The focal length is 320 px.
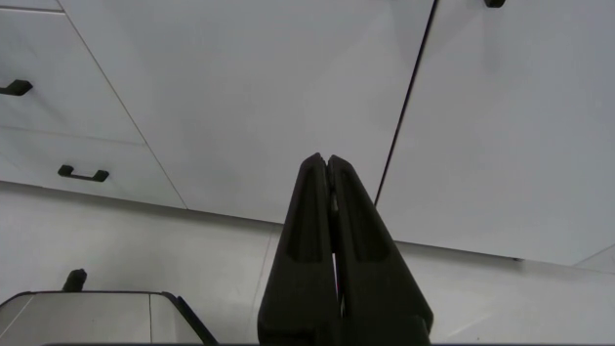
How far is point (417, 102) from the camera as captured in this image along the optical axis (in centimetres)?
37.8

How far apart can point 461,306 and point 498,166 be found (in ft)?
1.228

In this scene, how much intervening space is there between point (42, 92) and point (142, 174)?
0.679 feet

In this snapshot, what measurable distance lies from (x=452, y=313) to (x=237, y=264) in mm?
473

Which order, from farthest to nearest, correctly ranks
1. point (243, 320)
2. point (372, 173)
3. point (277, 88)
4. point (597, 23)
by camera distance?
point (243, 320)
point (372, 173)
point (277, 88)
point (597, 23)

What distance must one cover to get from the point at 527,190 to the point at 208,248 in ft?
2.119

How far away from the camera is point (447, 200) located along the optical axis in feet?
1.706

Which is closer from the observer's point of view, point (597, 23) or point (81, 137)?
point (597, 23)

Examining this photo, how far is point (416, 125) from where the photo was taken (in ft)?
1.335

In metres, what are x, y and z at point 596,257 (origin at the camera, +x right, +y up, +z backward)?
(0.529, -0.154, -0.585)

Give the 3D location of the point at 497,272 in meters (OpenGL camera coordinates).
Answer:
(0.425, -0.222, -0.713)

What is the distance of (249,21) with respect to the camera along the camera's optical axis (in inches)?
13.03

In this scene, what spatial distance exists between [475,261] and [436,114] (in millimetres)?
490

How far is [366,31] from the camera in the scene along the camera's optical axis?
320 millimetres

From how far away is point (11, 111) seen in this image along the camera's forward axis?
0.534m

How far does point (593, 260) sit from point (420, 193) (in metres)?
0.380

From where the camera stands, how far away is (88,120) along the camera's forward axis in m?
0.516

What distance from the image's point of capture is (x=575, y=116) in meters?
0.360

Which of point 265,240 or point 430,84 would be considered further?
point 265,240

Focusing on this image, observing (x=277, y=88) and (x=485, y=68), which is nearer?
(x=485, y=68)

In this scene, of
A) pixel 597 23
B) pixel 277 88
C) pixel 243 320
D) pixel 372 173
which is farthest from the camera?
pixel 243 320

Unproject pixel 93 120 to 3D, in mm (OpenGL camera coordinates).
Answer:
(-346, 84, -513)

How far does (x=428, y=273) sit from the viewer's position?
0.712 meters
